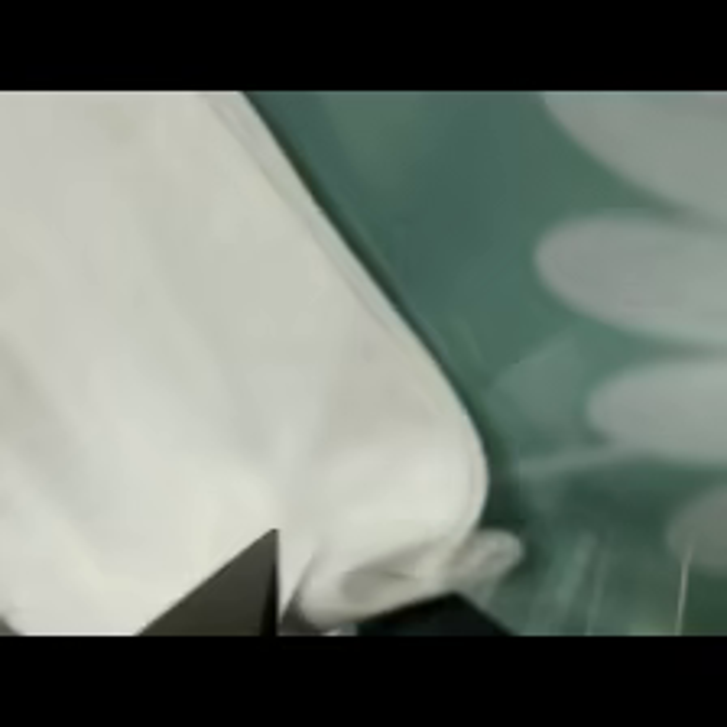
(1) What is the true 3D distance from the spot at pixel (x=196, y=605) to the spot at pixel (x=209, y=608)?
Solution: Around 0.4 cm, point to point.
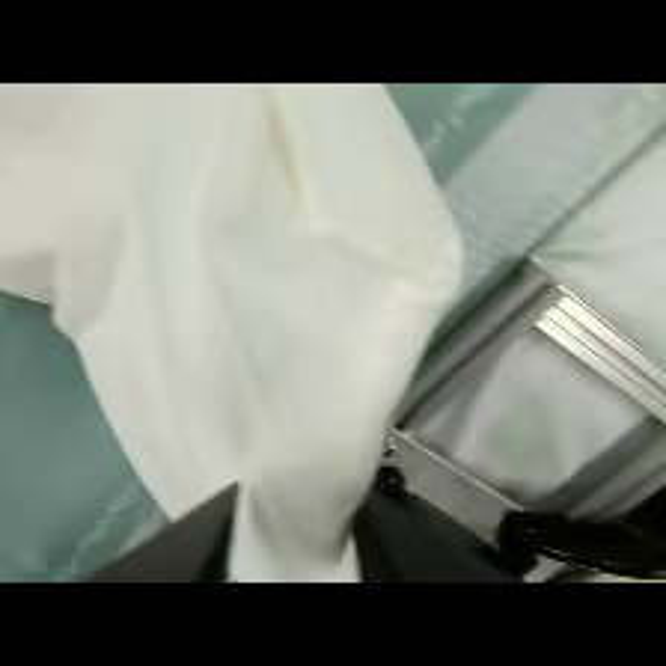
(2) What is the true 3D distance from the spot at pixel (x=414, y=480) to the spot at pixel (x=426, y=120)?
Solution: Around 20.6 cm, point to point.
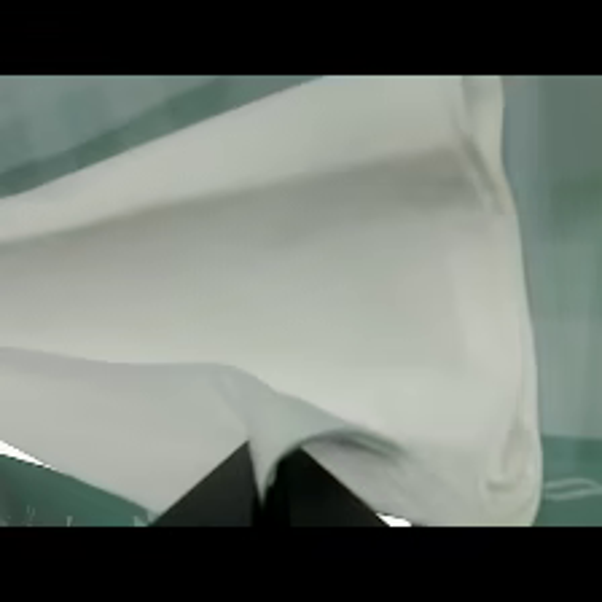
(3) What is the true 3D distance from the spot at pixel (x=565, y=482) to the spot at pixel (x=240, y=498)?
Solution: Around 13.5 cm, point to point.
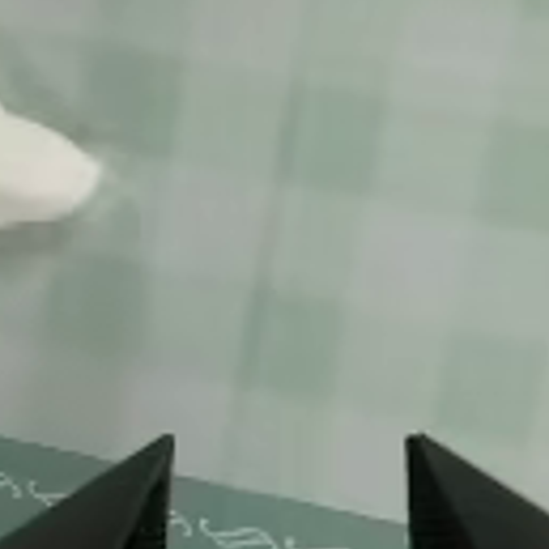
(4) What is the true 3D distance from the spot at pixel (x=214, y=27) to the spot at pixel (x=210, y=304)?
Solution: Around 10.7 cm, point to point.
